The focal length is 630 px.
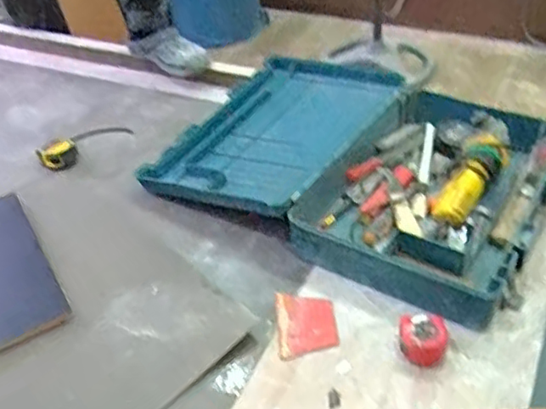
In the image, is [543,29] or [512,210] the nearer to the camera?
[512,210]

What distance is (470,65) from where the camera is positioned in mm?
2277

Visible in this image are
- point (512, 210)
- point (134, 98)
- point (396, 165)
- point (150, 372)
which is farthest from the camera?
point (134, 98)

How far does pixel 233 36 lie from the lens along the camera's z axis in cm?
270.2

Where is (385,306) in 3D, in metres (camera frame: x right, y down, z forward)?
(0.164, 0.149, 0.910)

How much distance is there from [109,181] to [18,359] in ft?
1.412

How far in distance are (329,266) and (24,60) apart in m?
1.014

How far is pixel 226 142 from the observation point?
1.238 metres

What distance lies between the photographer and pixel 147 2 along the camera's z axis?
61.51 inches

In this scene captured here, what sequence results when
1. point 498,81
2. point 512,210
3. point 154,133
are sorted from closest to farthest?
point 512,210, point 154,133, point 498,81

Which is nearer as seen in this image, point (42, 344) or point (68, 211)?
point (42, 344)

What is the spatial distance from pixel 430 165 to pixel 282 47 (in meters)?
1.567

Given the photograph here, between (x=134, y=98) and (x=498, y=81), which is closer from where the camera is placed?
(x=134, y=98)

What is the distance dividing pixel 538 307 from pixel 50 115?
3.438ft

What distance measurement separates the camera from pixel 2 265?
1.071 metres

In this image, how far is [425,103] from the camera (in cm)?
127.0

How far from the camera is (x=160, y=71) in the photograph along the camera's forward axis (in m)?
1.560

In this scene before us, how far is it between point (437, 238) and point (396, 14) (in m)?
1.633

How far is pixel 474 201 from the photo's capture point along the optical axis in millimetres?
1057

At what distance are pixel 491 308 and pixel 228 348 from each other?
374 millimetres

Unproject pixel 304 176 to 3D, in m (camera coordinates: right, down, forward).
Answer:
(0.051, -0.046, 1.019)

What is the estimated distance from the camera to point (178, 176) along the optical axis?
3.903ft

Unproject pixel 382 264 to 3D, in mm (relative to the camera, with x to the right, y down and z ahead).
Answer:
(168, 92, 957)
